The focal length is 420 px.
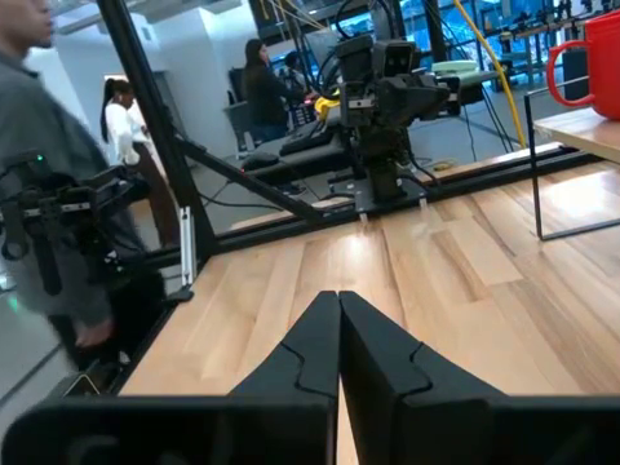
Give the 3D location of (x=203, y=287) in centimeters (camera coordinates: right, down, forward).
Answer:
(-17.6, 9.1, 69.5)

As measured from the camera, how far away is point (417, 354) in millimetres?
72

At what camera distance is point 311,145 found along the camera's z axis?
1241mm

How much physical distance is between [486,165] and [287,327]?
52.8 centimetres

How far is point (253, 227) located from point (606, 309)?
2.000ft

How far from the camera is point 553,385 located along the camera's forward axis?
0.324 meters

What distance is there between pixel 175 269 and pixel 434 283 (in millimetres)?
502

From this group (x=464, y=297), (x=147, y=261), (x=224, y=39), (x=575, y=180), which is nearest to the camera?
(x=464, y=297)

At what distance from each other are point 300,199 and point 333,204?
0.073m

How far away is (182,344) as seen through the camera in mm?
539

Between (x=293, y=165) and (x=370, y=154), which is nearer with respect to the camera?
(x=370, y=154)

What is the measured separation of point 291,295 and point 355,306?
0.493 m

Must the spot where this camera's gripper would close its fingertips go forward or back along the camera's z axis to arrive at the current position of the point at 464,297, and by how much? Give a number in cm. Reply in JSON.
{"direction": "forward", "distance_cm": 35.4}

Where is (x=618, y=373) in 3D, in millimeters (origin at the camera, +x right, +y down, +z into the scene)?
(233, 107, 317)

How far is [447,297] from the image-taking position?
0.472 meters

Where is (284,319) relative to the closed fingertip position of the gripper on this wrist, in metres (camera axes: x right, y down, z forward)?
(-0.041, 0.090, 0.419)

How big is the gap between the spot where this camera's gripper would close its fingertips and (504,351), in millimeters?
320

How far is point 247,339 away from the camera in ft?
1.669

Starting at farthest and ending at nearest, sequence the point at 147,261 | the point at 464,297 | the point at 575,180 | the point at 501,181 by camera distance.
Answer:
the point at 147,261 → the point at 501,181 → the point at 575,180 → the point at 464,297

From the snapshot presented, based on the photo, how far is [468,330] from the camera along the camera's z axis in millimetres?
411

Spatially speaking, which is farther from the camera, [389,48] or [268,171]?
[268,171]

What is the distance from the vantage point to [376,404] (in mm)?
72

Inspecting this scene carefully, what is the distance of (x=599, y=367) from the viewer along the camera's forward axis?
0.328 meters

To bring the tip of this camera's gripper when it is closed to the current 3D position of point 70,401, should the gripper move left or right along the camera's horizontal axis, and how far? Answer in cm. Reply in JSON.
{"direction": "left", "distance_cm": 3.0}

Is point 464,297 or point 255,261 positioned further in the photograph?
point 255,261

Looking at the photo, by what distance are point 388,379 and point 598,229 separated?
0.569 meters

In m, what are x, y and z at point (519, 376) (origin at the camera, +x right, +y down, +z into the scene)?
(0.170, 0.117, 0.341)
